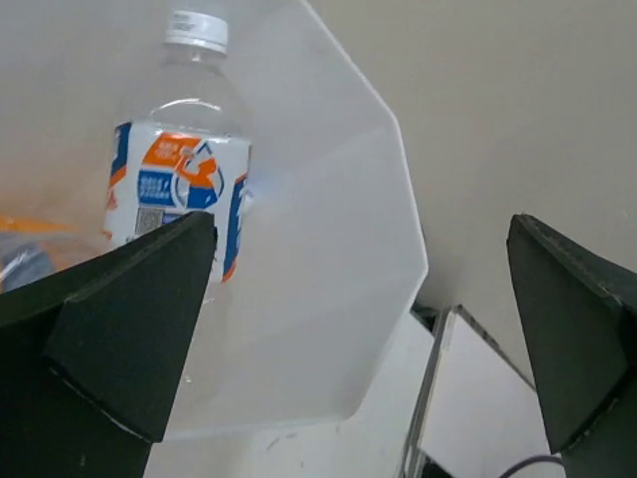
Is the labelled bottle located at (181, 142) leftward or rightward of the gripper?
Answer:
left
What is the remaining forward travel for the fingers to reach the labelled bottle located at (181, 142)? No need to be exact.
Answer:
8 cm
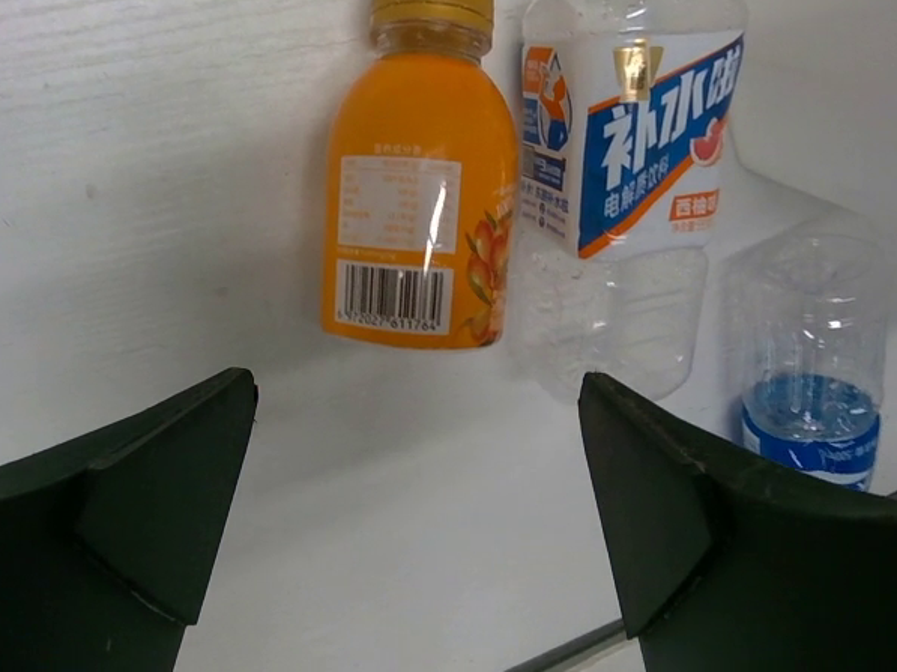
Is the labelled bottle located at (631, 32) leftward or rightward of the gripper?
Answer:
right
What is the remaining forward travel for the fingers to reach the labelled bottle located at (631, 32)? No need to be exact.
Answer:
10 cm
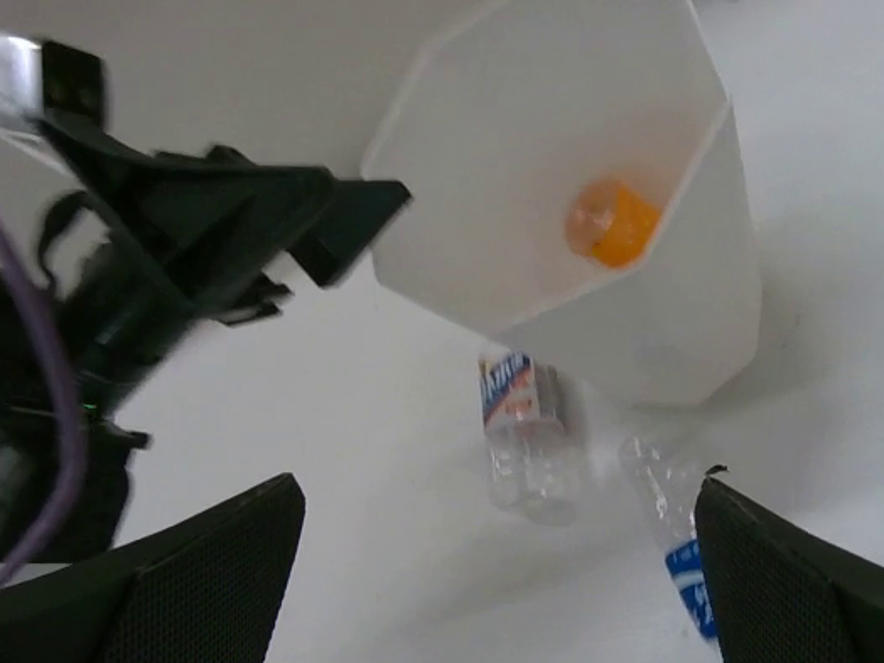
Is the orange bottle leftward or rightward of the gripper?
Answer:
right
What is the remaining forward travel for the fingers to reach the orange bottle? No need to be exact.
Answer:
39 cm
